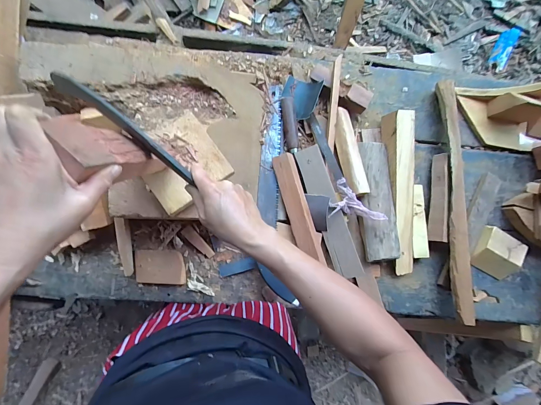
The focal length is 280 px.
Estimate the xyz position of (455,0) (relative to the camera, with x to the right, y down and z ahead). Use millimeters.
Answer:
(908, -994, 1359)

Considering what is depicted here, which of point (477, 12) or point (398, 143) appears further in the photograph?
point (477, 12)

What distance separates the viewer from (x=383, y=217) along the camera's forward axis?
615 millimetres

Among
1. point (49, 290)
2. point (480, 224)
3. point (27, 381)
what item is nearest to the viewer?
point (49, 290)

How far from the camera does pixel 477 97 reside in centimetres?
73.2

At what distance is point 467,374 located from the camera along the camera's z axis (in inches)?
51.91

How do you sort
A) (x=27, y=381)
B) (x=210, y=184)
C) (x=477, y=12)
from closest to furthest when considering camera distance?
(x=210, y=184)
(x=27, y=381)
(x=477, y=12)

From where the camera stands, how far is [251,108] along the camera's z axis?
0.646 meters

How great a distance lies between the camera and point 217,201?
1.197ft

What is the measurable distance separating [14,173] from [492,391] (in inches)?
75.99

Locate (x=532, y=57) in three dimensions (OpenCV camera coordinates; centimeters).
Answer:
(124.7, -69.2, 131.8)

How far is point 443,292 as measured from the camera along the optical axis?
70.5 cm

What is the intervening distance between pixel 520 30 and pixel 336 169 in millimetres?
1376

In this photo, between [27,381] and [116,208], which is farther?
[27,381]

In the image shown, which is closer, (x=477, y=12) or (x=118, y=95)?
(x=118, y=95)

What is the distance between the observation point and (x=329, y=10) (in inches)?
52.12

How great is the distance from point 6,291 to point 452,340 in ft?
5.561

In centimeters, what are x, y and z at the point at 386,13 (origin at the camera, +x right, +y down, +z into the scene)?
(55.8, -91.2, 133.5)

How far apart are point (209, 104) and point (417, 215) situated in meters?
0.557

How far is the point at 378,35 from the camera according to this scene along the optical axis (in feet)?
4.362

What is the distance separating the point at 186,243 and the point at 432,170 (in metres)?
0.649

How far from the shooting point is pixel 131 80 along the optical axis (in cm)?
52.1

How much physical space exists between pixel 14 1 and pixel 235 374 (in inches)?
30.76
